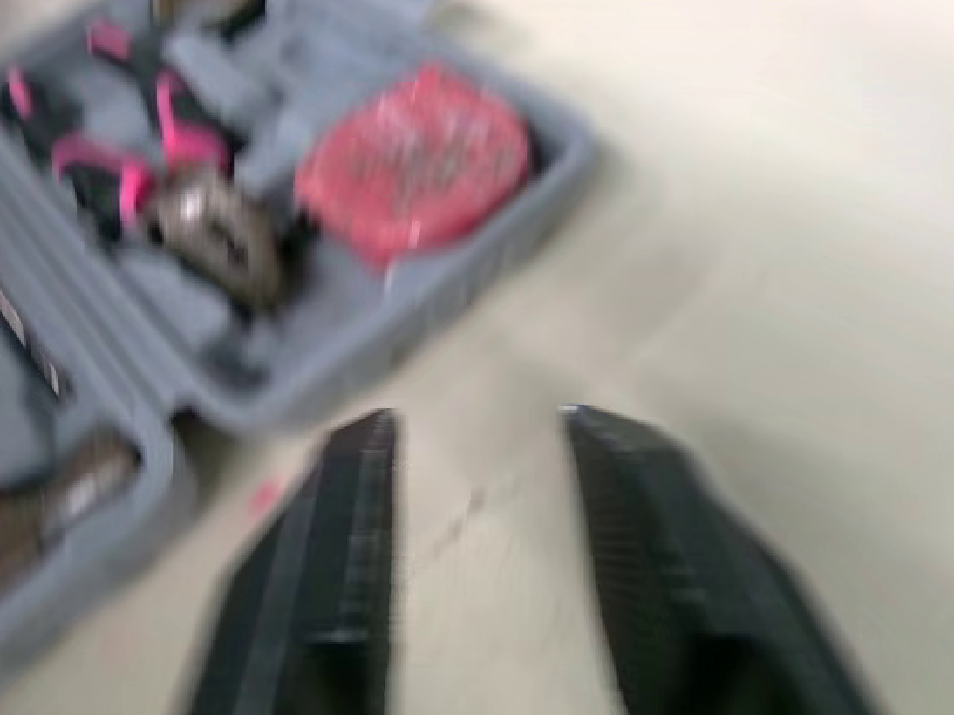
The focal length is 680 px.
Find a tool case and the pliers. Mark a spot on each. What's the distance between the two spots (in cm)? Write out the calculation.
Tool case: pixel (149, 344), depth ~ 17.3 cm
Pliers: pixel (189, 206), depth ~ 19.1 cm
Offset in the image plane ~ 4.0 cm
Depth offset = 19.1 - 17.3 = 1.8 cm
Distance = sqrt(offset in the image plane**2 + depth offset**2) = sqrt(4.0**2 + 1.8**2) = 4.4 cm
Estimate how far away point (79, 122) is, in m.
0.228
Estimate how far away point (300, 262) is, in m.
0.185
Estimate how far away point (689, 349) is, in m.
0.160
